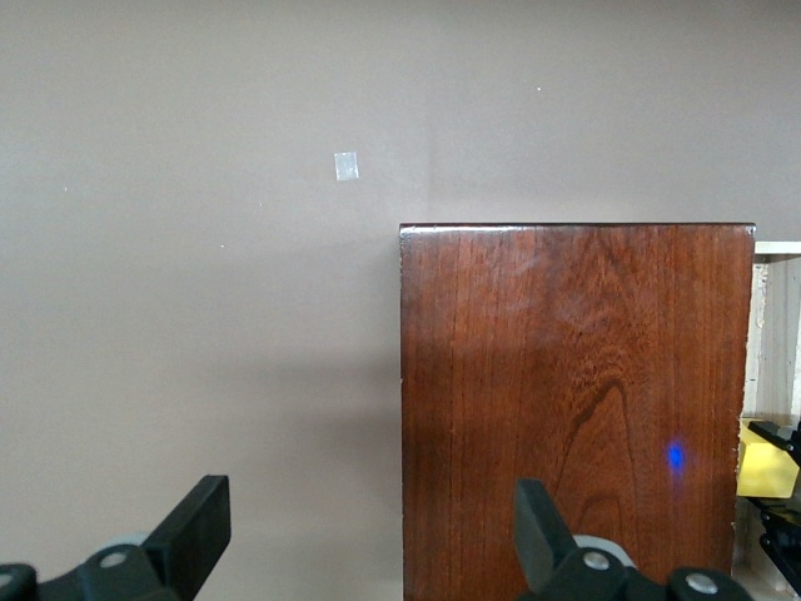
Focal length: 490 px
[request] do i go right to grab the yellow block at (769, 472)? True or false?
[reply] true
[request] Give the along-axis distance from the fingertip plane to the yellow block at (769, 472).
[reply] 23.7 cm
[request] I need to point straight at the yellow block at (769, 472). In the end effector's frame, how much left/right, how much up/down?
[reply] right by 32.0 cm, down by 10.0 cm
